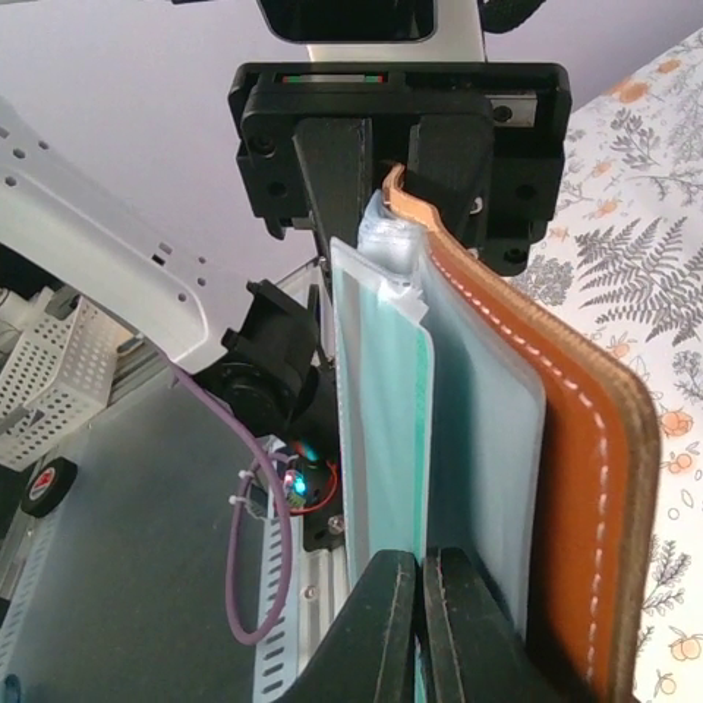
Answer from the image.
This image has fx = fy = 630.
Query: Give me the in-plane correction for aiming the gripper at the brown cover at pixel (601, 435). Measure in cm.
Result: 1.6 to the right; 4.0 up
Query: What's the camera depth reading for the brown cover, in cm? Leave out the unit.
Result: 5.8
